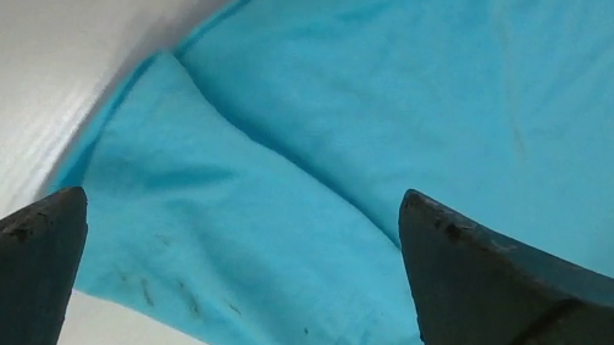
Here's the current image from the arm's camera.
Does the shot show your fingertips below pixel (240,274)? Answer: no
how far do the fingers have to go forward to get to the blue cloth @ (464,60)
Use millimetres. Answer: ~115 millimetres
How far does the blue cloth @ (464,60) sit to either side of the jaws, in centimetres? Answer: right by 11.2 centimetres
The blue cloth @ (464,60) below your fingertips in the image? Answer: no
